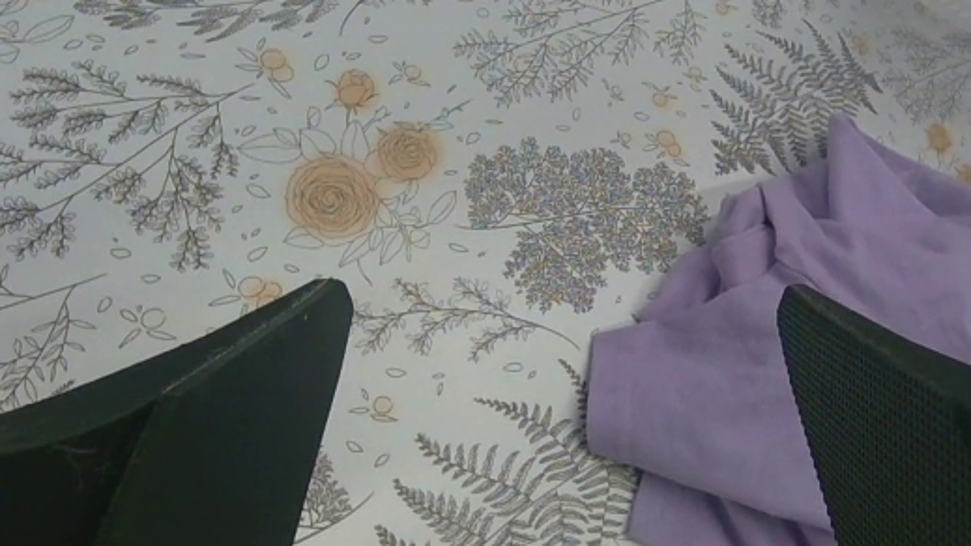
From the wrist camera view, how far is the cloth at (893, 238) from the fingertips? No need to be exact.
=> 249 mm
